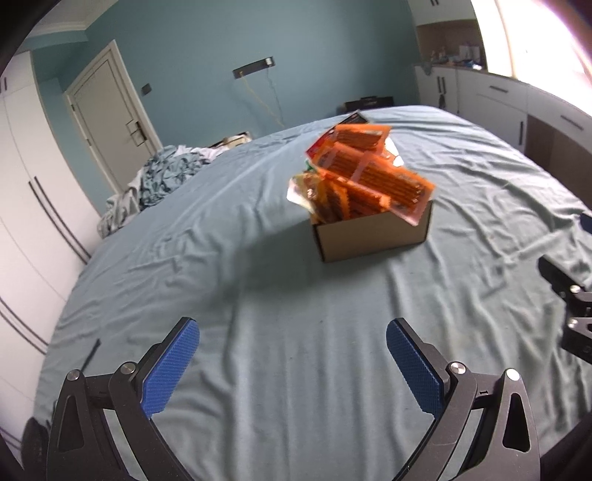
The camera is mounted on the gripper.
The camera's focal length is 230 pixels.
<question>Estimate the camera's range to the spot at pixel <374, 88>. Use centimetres.</question>
<answer>I'd say 147 centimeters.</answer>
<question>Next: the spot at pixel <115, 255> or the brown cardboard box at <370, 237>, which is closer to the camera?</question>
<answer>The brown cardboard box at <370, 237>.</answer>
<question>Verify: the spot at pixel <375, 278> has smaller depth from the camera than the spot at pixel <437, 187>. Write 1 for yes and 0 for no.</question>
<answer>1</answer>
<question>the depth at the spot at pixel <281, 338>? Use centimetres.</question>
<answer>The depth is 27 centimeters.</answer>
<question>Tell me the distance between the camera and the spot at pixel <398, 417>. Use centimetres.</question>
<answer>It's roughly 17 centimeters from the lens.</answer>
<question>depth of the spot at pixel <329, 433>
Use centimetres.</question>
<answer>Roughly 18 centimeters.</answer>
<question>Kindly provide the distance between the brown cardboard box at <370, 237> and the spot at pixel <398, 417>. Use centimetres.</question>
<answer>About 24 centimeters apart.</answer>
